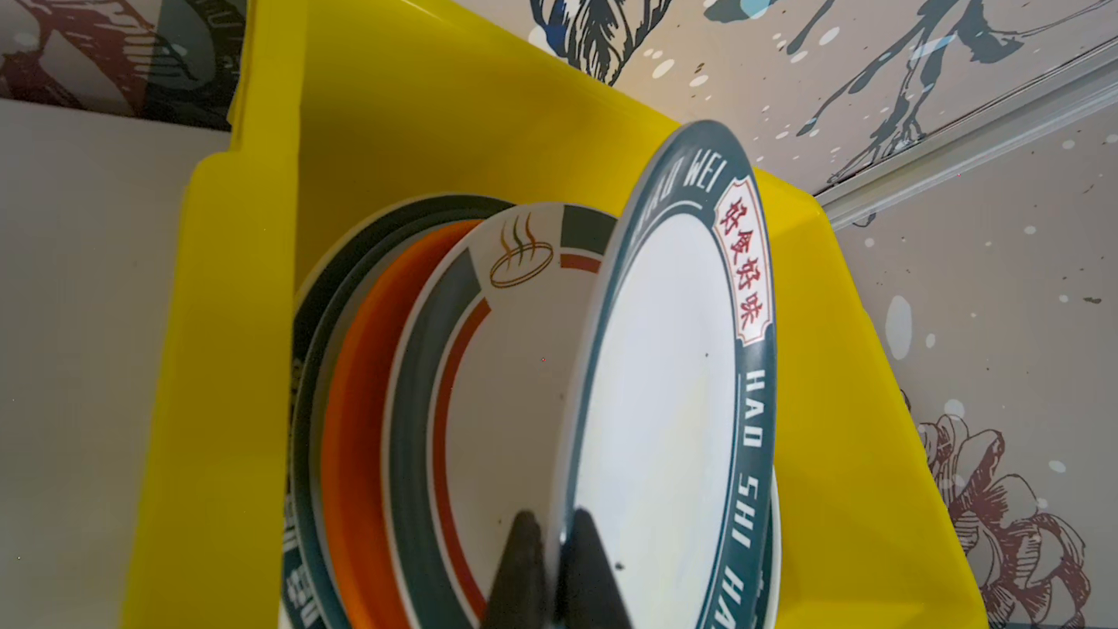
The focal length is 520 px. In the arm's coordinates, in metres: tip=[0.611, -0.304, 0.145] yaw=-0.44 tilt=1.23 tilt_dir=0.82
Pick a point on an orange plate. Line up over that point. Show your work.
Orange plate: pixel (355, 467)
Going straight down, the gripper lands at: (373, 572)
Gap right in the picture ≈ -0.010 m
Gap up in the picture ≈ 0.024 m
Picture right, in the arm's axes = (cos(yaw), sin(yaw)) = (cos(-0.44), sin(-0.44)) = (0.905, -0.426)
Picture up, in the arm's axes = (-sin(yaw), cos(yaw)) = (0.426, 0.905)
Move = gap right × picture right + gap up × picture up = -0.010 × (0.905, -0.426) + 0.024 × (0.426, 0.905) = (0.001, 0.026) m
Target = tip + move = (0.611, -0.304) + (0.001, 0.026) = (0.612, -0.278) m
Distance to move = √(0.001² + 0.026²) = 0.026 m
Already lined up (within 0.02 m)? 0.026 ≥ 0.02, so no
